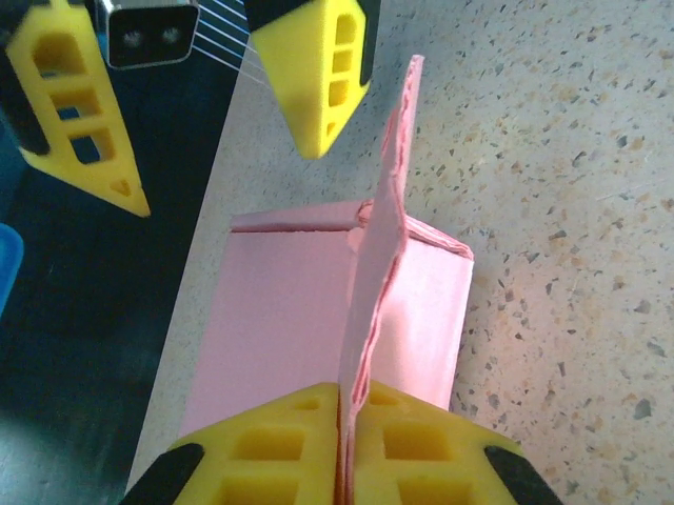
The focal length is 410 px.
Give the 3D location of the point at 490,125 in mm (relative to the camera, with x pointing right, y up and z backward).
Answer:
(53, 44, -141)

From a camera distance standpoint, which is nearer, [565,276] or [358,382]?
[358,382]

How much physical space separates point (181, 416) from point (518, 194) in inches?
11.79

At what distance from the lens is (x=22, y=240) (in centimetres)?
37.4

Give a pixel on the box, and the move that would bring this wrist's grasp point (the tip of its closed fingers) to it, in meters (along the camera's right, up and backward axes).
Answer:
[279,316], offset (-0.019, 0.014, -0.037)

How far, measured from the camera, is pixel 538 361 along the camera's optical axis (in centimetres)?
10.4

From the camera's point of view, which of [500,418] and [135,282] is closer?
[500,418]

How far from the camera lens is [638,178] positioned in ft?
0.319

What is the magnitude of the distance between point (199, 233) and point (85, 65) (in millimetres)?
345

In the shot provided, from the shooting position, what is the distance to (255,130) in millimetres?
376

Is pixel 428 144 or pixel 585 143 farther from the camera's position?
pixel 428 144

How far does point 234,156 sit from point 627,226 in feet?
1.208

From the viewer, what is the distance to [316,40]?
14.5 cm

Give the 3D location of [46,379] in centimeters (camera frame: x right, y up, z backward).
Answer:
(-26.6, -11.7, -37.1)

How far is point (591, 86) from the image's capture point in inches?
4.49

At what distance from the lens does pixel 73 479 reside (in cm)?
37.4

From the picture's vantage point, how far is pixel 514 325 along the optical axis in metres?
0.113

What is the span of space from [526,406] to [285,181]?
0.696 ft
